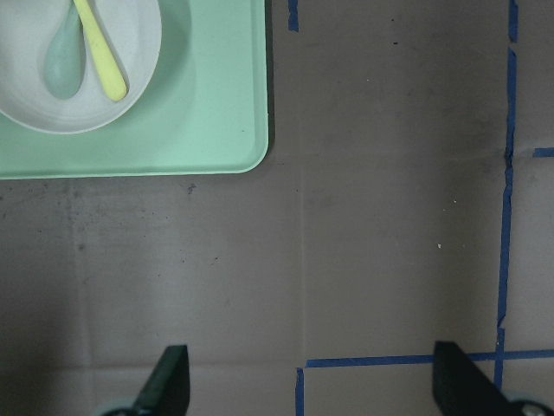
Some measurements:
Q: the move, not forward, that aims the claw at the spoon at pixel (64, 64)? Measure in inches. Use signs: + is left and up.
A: [9.4, 7.0]
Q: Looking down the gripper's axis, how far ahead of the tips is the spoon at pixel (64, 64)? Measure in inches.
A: 11.1
